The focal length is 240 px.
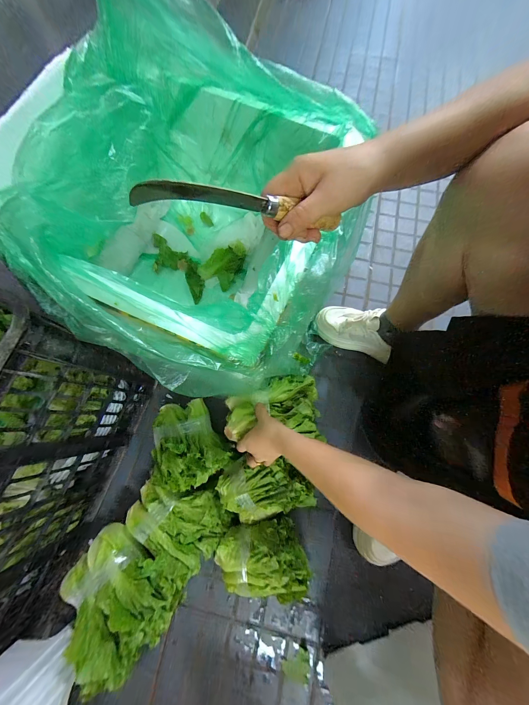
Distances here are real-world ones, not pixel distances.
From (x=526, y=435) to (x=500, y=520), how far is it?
0.589ft

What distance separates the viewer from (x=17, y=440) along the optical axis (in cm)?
32.8

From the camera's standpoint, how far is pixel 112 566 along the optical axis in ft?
1.481

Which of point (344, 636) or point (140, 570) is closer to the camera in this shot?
point (140, 570)

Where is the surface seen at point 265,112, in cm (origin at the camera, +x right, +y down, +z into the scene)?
(0.2, -41.9, 42.2)

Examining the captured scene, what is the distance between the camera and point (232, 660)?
495 mm

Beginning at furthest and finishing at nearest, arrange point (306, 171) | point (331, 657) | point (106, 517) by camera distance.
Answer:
point (106, 517) > point (331, 657) > point (306, 171)

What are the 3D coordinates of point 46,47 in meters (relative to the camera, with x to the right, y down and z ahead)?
(-0.875, -1.223, 0.967)

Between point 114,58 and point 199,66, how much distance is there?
13.5cm

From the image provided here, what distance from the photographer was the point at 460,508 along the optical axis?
20.3cm

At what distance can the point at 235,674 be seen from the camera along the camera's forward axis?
1.604 ft

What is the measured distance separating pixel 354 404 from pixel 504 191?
446 mm

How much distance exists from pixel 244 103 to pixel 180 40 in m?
0.128

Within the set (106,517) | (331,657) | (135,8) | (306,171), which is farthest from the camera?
(106,517)

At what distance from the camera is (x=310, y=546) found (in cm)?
53.7

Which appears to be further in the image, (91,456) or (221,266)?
(221,266)

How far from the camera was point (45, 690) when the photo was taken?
40.4cm

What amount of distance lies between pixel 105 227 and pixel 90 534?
25.29 inches

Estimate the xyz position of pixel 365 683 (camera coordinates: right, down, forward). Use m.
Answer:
(0.179, 0.587, 0.428)

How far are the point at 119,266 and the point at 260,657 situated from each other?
3.085 feet

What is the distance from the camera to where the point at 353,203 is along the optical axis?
0.236 metres

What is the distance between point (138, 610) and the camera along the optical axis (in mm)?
410

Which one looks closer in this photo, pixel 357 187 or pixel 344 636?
pixel 357 187
